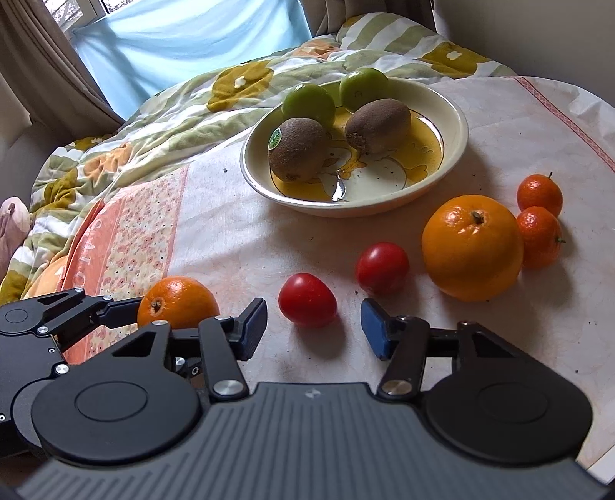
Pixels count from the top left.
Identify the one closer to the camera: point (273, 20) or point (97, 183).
Point (97, 183).
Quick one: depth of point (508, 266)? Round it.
Approx. 12 cm.
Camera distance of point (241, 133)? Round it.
Approx. 69 cm.
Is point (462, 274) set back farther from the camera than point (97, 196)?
Nope.
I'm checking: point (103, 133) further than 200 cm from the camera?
Nope.
